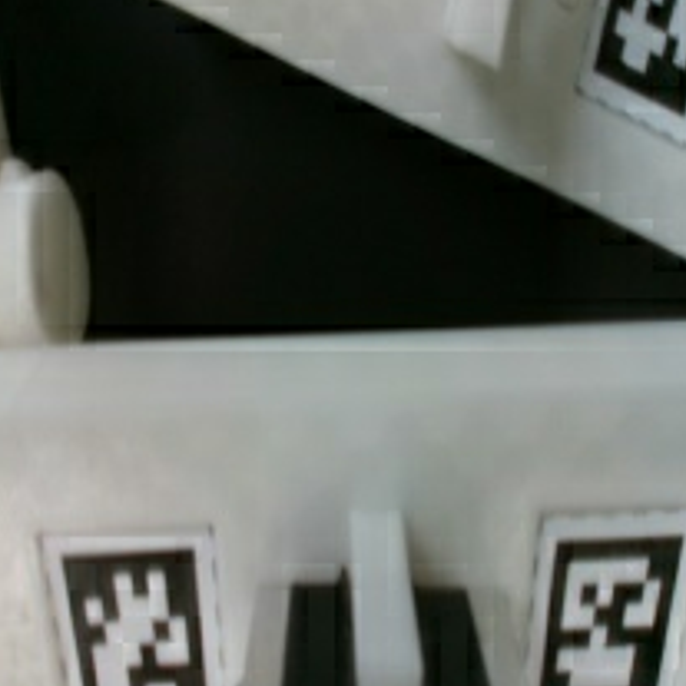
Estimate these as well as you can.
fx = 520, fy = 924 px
Operator: camera-to-spot at pixel (641,114) minus camera-to-spot at pixel (213,462)?
a. 1 cm
b. 4 cm
c. 2 cm
Robot: b. 4 cm
Operator: The spot at pixel (77,502) nearer to the lens than the spot at pixel (230,104)?
a. Yes
b. No
Robot: a. Yes
Operator: Depth reading at the spot at pixel (124,28)?
a. 12 cm
b. 20 cm
Robot: a. 12 cm
Operator: I'd like the distance from the camera to the spot at pixel (339,333).
a. 76 cm
b. 13 cm
c. 42 cm
d. 24 cm
Robot: b. 13 cm
Operator: Quick check: how far is the spot at pixel (641,114) from the spot at pixel (124,28)?
a. 3 cm
b. 11 cm
c. 1 cm
d. 5 cm
Robot: b. 11 cm
Operator: Compute the depth of the spot at pixel (137,276) in camera coordinates.
a. 13 cm
b. 54 cm
c. 27 cm
d. 6 cm
Robot: a. 13 cm
Operator: Between the spot at pixel (77,502) and the spot at pixel (339,333), what's the distance?
a. 25 cm
b. 13 cm
c. 7 cm
d. 46 cm
Robot: c. 7 cm
